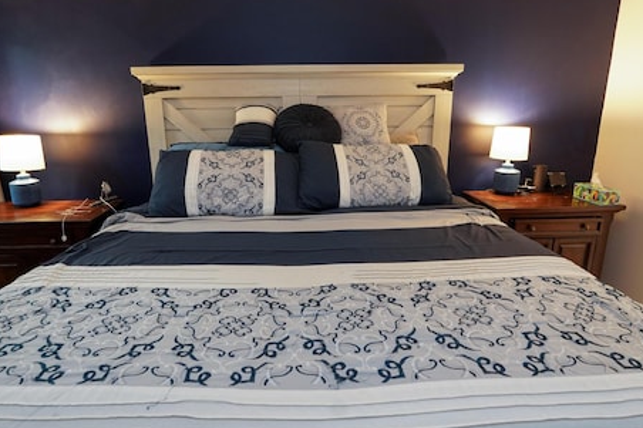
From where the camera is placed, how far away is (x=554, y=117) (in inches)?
105

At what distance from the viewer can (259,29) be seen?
7.61 ft

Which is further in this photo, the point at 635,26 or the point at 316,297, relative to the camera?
the point at 635,26

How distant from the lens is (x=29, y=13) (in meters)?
2.20

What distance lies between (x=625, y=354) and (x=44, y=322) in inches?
55.4

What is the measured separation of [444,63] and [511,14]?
536mm

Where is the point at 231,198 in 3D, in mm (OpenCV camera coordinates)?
(-439, -80, 1809)

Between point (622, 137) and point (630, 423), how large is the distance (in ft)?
8.18

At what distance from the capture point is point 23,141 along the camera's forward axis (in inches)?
82.3

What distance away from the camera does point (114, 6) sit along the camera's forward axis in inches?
87.4

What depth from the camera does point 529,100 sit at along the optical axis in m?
2.60

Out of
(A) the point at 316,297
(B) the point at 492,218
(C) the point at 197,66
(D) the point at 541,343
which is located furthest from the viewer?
(C) the point at 197,66

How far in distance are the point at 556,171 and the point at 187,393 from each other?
2879 millimetres

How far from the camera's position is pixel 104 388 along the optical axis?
749mm

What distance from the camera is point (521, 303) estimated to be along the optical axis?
3.60ft

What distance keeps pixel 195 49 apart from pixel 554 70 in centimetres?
239

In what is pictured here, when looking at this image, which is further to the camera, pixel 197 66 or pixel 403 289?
pixel 197 66

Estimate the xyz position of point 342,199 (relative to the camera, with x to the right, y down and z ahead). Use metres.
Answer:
(0.10, -0.08, 1.89)

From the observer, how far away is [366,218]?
5.86ft

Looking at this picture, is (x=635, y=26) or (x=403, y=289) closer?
(x=403, y=289)

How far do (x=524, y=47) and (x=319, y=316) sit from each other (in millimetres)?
2431

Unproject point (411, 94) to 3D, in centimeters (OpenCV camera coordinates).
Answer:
(58, -78, 244)

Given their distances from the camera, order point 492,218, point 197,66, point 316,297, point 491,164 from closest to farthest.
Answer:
point 316,297 → point 492,218 → point 197,66 → point 491,164
